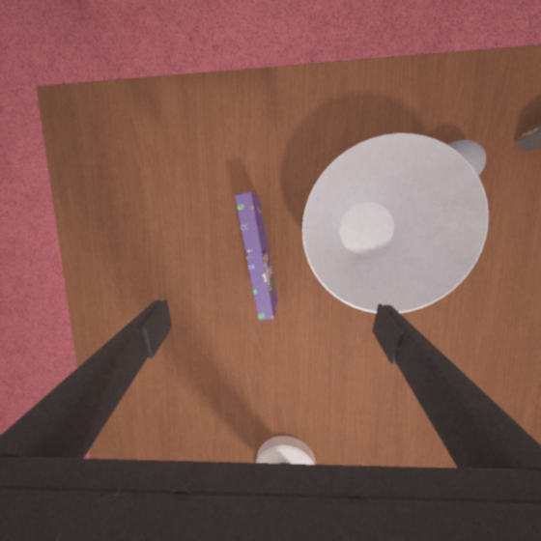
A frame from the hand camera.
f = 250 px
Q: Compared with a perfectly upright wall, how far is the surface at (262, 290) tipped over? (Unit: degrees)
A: 89
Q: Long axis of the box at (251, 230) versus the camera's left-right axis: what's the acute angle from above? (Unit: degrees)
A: 80
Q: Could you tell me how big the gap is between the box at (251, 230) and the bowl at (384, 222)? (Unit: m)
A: 0.050
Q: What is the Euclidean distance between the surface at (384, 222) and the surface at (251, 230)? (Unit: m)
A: 0.170
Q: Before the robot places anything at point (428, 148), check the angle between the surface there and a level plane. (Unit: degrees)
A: 62
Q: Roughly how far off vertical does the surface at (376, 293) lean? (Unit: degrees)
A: 30
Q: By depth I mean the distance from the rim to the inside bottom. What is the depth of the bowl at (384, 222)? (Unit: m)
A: 0.083
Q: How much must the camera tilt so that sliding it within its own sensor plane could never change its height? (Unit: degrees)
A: 11
